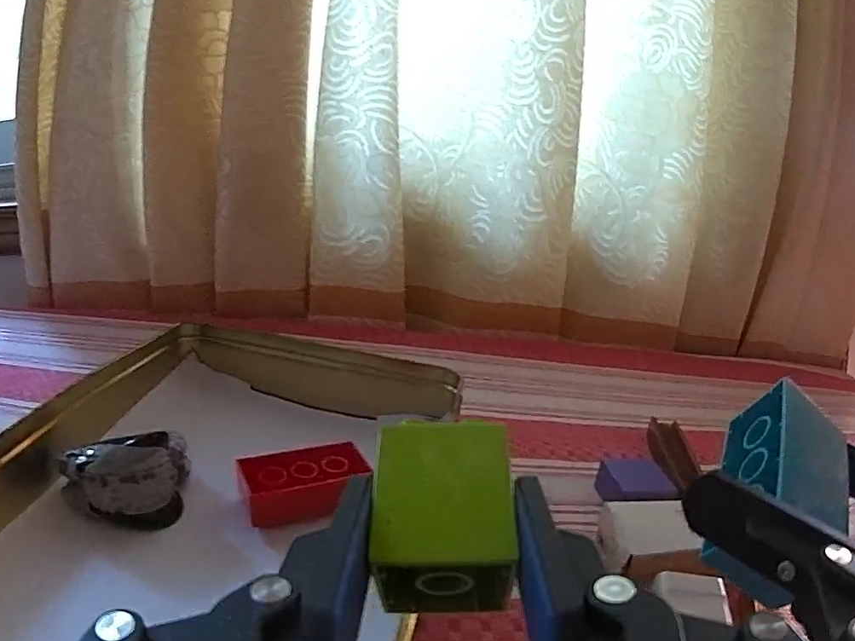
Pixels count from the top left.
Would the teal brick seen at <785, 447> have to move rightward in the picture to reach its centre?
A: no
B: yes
A
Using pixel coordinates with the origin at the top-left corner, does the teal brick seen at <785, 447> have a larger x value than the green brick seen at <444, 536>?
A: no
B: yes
B
